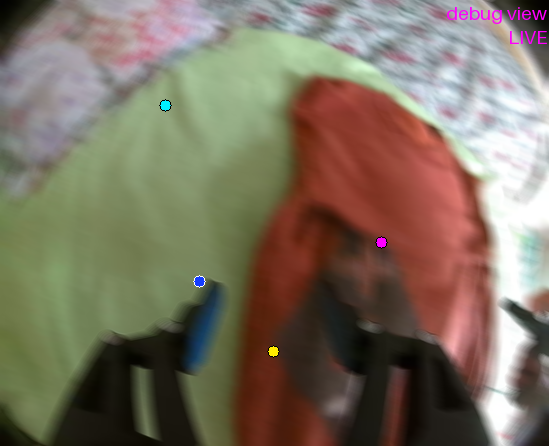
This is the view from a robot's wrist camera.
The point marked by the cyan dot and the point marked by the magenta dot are 27.9 cm apart.
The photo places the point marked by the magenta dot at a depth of 19.3 cm.
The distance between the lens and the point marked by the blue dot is 14.4 cm.
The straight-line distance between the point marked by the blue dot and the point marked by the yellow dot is 7.5 cm.
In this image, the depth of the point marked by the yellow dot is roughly 13.6 cm.
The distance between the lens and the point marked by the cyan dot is 19.1 cm.
